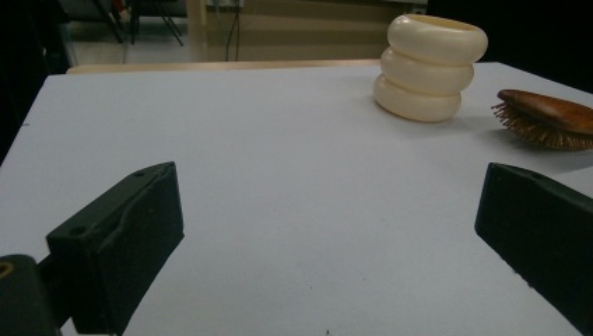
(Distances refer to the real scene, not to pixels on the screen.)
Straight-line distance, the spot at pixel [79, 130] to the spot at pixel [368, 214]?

Approx. 0.247 m.

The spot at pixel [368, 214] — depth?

Approx. 0.211 m.

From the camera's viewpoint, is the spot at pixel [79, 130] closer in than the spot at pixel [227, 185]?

No.

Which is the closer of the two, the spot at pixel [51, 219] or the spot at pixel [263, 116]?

The spot at pixel [51, 219].

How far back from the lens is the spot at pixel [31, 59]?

Approx. 1.096 m.

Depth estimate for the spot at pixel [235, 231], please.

Approx. 0.184 m.

